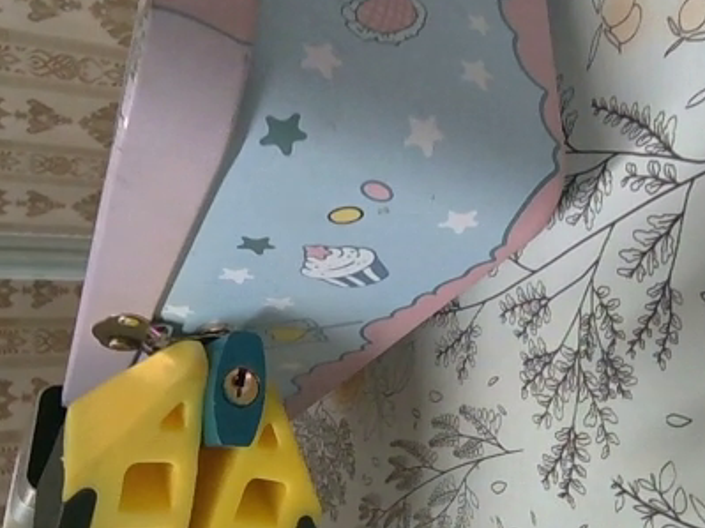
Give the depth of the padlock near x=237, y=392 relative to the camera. about 14.7 cm
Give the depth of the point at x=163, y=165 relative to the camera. about 10.7 cm
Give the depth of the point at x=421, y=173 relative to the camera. about 11.4 cm
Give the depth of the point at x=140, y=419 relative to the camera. about 14.3 cm
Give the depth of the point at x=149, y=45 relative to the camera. about 9.7 cm
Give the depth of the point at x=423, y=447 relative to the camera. about 20.8 cm
